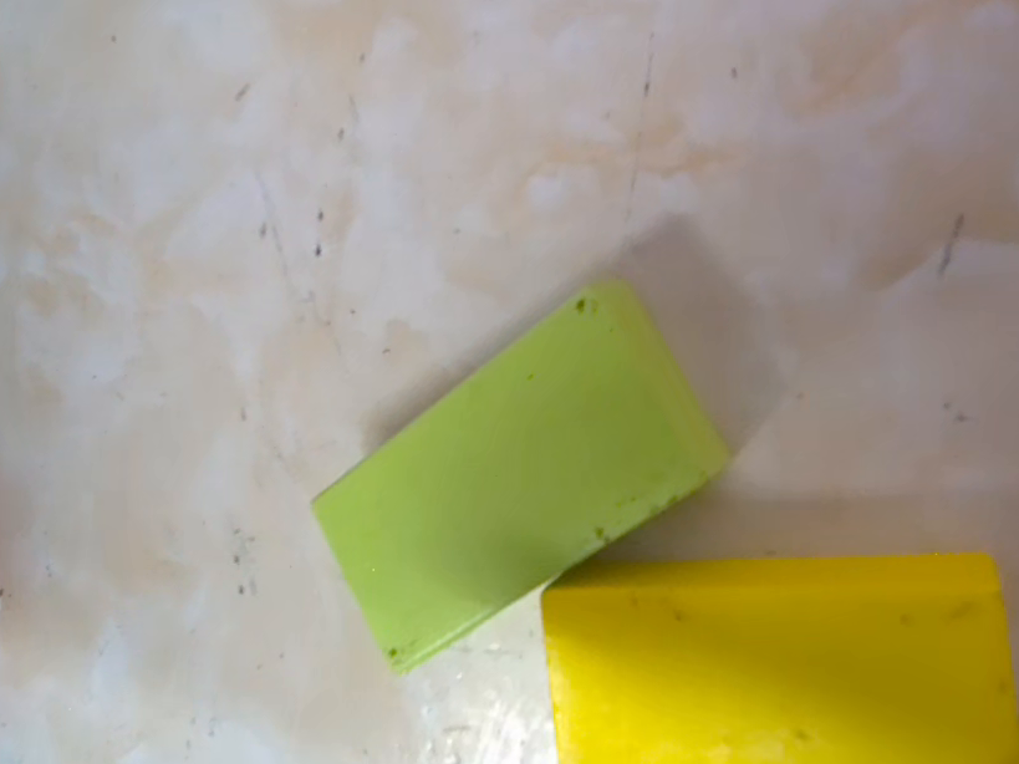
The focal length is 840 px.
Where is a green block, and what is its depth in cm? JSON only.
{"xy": [566, 444], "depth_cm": 11.9}
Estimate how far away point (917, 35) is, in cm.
11.1
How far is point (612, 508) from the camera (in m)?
0.12
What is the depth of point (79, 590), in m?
0.18
